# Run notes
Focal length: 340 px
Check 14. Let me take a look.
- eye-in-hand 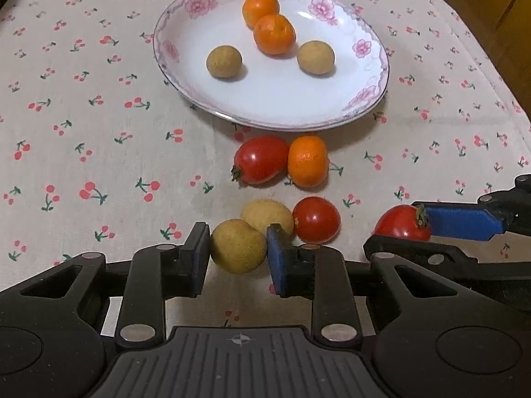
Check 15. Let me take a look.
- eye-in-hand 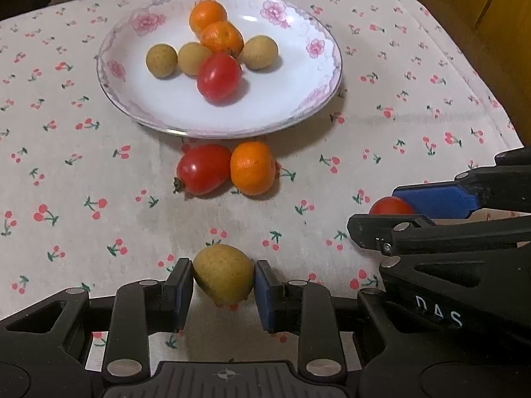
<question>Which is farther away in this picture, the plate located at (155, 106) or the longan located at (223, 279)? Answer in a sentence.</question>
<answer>Of the plate located at (155, 106) and the longan located at (223, 279), the more remote from the camera is the plate.</answer>
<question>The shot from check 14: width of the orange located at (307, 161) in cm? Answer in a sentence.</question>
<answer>In reality, the orange located at (307, 161) is 2.6 centimeters wide.</answer>
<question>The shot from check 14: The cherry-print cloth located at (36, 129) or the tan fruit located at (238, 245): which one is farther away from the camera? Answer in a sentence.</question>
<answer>Seen from the camera, of the cherry-print cloth located at (36, 129) and the tan fruit located at (238, 245) the further one is the cherry-print cloth.</answer>
